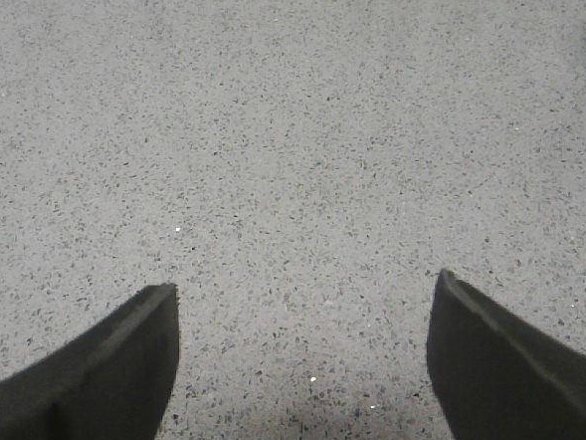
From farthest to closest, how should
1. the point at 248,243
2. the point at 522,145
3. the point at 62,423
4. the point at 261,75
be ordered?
1. the point at 261,75
2. the point at 522,145
3. the point at 248,243
4. the point at 62,423

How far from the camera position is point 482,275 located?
0.265 metres

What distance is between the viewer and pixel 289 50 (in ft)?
1.209

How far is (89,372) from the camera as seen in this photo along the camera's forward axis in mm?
76

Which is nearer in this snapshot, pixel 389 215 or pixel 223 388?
pixel 223 388

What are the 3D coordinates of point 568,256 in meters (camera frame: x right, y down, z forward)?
(0.151, 0.020, 0.269)

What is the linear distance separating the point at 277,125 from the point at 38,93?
176 millimetres

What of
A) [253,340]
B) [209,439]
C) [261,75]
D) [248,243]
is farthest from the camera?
[261,75]

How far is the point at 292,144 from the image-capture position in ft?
1.044

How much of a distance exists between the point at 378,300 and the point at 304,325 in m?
0.041

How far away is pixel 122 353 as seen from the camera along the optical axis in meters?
0.085

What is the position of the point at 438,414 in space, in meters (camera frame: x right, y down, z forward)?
(0.067, 0.089, 0.229)

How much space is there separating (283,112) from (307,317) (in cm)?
14.7

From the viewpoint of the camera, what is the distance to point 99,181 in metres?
0.308

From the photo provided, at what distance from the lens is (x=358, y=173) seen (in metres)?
0.304

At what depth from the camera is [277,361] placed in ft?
0.803

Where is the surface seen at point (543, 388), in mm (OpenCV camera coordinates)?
(37, 25, 74)

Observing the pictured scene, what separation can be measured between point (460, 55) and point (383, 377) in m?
0.245

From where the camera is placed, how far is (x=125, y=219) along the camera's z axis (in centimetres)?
29.2

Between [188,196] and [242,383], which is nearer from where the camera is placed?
[242,383]

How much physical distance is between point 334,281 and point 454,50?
0.691 ft

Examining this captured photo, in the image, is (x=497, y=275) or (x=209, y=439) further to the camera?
(x=497, y=275)

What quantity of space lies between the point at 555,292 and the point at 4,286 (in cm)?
29.6
